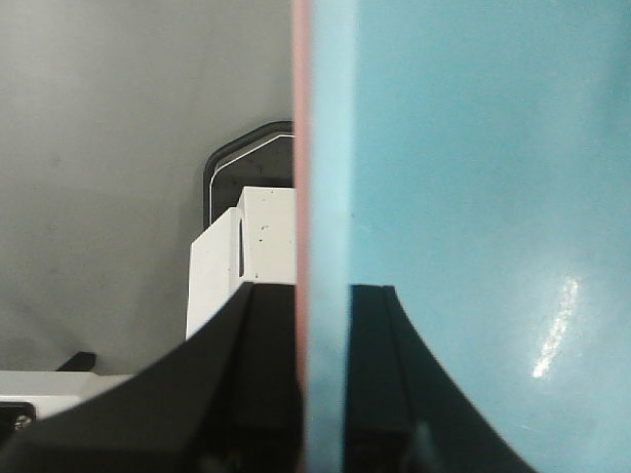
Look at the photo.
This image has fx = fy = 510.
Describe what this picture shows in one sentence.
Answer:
A dark gripper reaches in from the bottom edge over a smooth light blue surface with a pale rim, with white equipment and a grey floor to the left.
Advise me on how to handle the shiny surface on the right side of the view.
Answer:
Touch it gently and avoid dragging hard jaws across it, so it doesn't get scratched.
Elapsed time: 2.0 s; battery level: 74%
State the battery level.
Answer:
74%
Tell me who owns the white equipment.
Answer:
The photo can't show that.
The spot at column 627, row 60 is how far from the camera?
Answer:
17.7 centimeters
